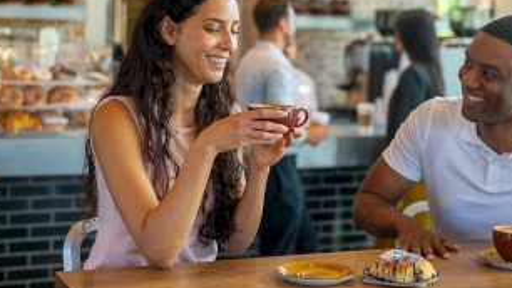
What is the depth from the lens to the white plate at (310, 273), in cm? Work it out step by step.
Edges: (276, 273), (354, 273)
Physical size across the line of sight ≈ 17.4 cm
Apparent size = 354 - 276 = 78 px
Focal length ≈ 1020 px
Distance from the camera = focal length · physical size / apparent size = 1020 · 17.4 / 78 = 227.5 cm
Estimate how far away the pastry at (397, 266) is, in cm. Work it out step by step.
Edges: (368, 265), (437, 277)
Physical size across the line of sight ≈ 15.2 cm
Apparent size = √((437 - 368)² + (277 - 265)²) = 70 px
Distance from the camera = focal length · physical size / apparent size = 1020 · 15.2 / 70 = 221.5 cm
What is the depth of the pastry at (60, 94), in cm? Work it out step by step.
Edges: (47, 95), (78, 93)
Physical size across the line of sight ≈ 15.1 cm
Apparent size = √((78 - 47)² + (95 - 93)²) = 31 px
Distance from the camera = focal length · physical size / apparent size = 1020 · 15.1 / 31 = 496.8 cm
